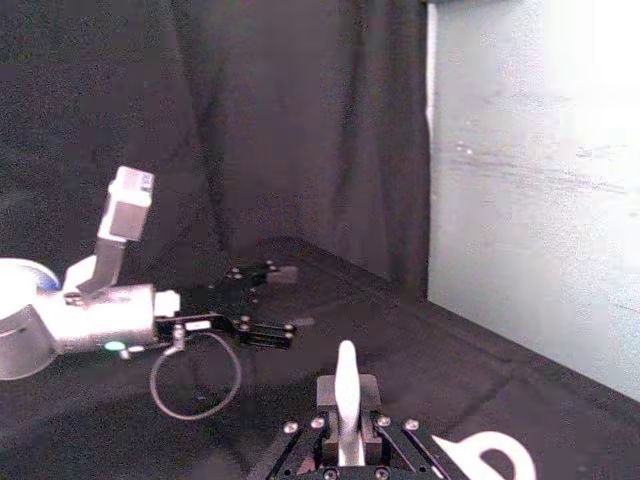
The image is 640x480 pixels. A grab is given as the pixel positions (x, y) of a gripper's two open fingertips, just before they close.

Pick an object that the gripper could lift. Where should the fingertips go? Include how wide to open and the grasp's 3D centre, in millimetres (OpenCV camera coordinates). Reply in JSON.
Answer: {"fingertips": [[465, 419], [511, 476]], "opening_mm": 66, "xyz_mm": [153, 188, 358]}

